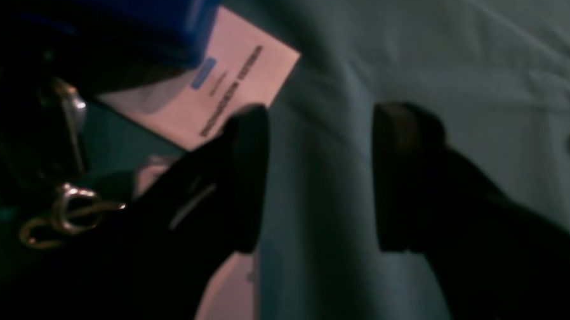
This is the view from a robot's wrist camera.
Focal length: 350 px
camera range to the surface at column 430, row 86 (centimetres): 18.9
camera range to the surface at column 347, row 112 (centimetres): 17.7
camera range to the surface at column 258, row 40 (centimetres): 17.7
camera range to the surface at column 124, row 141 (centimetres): 16.2
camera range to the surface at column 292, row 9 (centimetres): 18.3
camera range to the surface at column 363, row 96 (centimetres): 18.1
